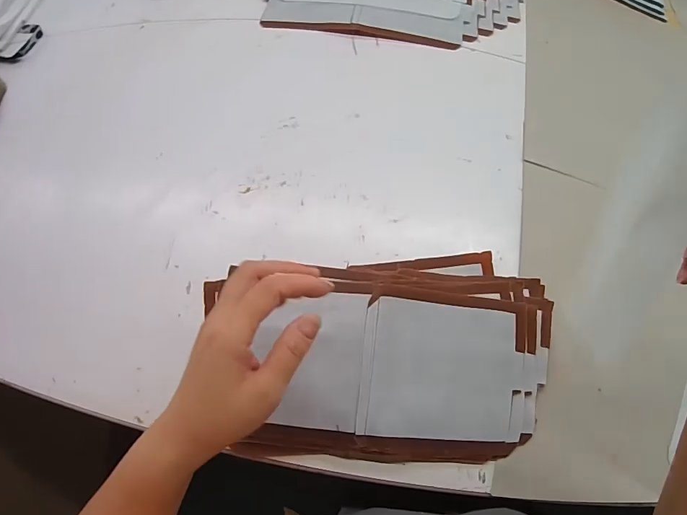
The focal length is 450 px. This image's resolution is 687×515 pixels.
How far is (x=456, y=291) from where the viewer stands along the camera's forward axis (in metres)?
0.348

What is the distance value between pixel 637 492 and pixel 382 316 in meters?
0.312

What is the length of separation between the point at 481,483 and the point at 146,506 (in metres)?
0.255

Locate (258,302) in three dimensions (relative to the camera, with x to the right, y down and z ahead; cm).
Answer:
(-4.6, 2.4, 24.1)

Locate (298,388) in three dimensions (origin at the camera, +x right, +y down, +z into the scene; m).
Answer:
(-0.034, 0.097, 0.321)

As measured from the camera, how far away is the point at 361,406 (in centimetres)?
31.3

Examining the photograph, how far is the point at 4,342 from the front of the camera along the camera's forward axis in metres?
0.346

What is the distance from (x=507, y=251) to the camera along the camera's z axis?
37.7 cm

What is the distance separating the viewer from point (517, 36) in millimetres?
466

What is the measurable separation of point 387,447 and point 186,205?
27.4 cm

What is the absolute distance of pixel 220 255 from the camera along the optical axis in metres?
0.374

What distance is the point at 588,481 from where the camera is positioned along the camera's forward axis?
0.315m

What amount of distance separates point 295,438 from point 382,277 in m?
0.142

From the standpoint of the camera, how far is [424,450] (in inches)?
12.21

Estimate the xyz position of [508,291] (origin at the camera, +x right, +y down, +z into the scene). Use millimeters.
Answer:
(139, 26, 357)

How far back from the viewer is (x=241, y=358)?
9.19 inches
